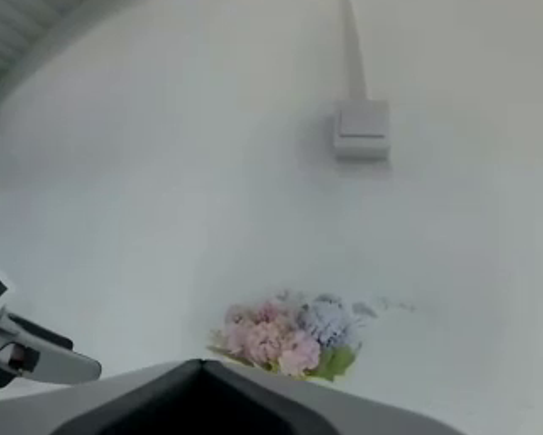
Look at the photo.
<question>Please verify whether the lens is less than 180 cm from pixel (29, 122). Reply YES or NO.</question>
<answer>YES.</answer>
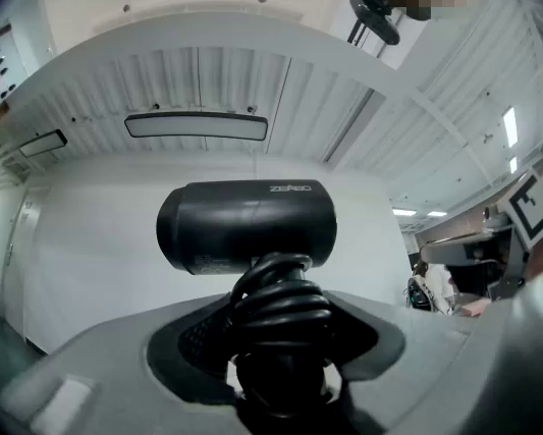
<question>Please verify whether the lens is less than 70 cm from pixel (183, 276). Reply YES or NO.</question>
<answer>NO.</answer>
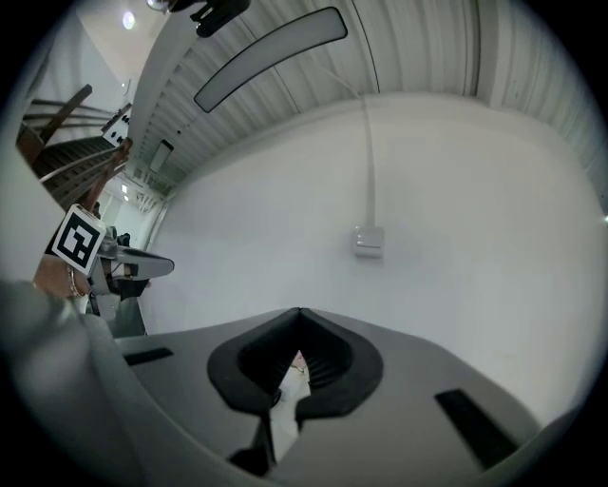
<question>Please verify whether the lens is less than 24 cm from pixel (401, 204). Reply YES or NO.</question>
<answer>NO.</answer>
